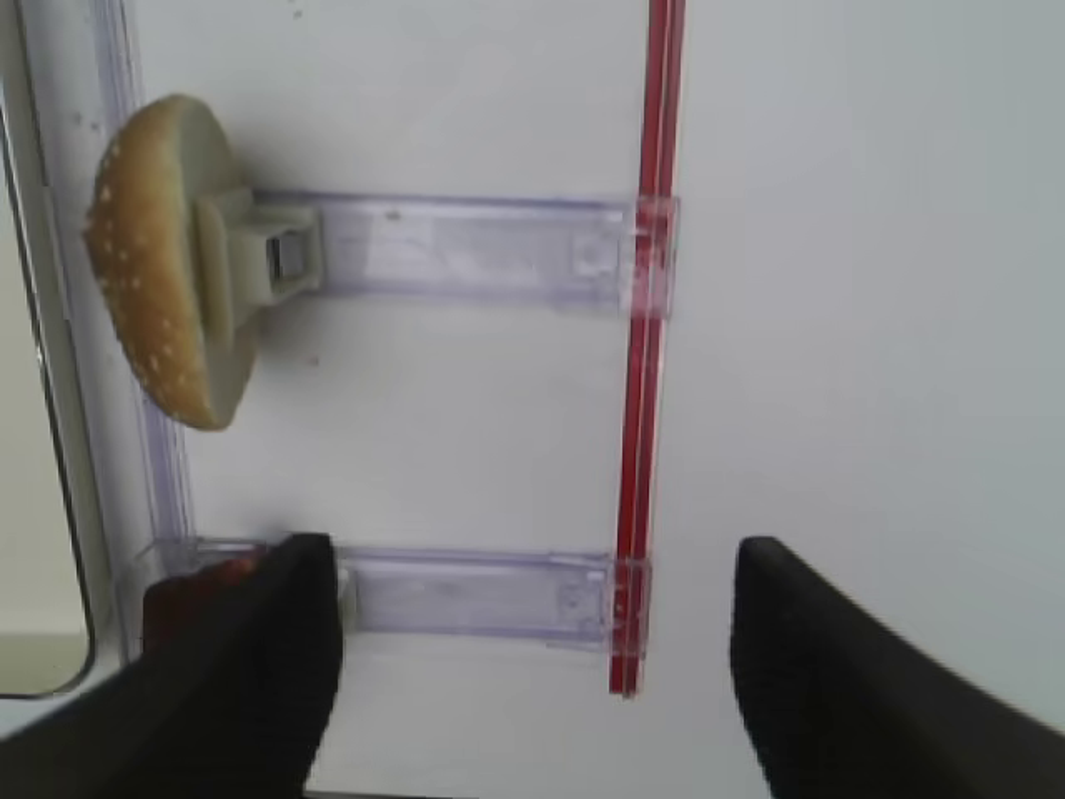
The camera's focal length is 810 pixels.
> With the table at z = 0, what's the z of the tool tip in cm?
15.2 centimetres
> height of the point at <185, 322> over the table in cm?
8.1 centimetres
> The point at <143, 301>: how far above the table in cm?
8.0 centimetres
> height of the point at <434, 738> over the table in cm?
0.0 centimetres
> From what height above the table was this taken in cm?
25.5 centimetres
